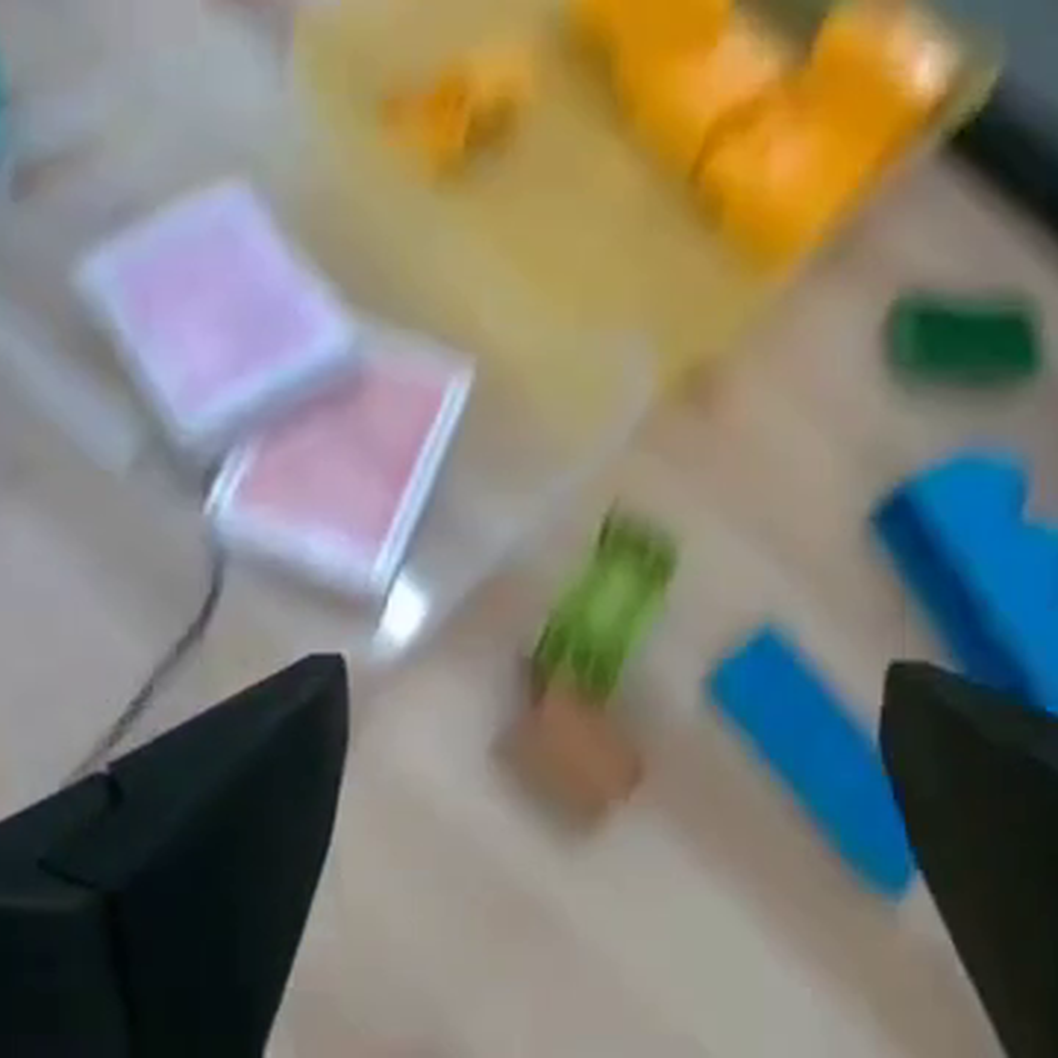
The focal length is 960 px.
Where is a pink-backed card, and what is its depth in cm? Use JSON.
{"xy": [324, 486], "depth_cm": 32.2}
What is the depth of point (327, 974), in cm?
28.8
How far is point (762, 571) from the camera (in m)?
0.372
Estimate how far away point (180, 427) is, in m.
0.302
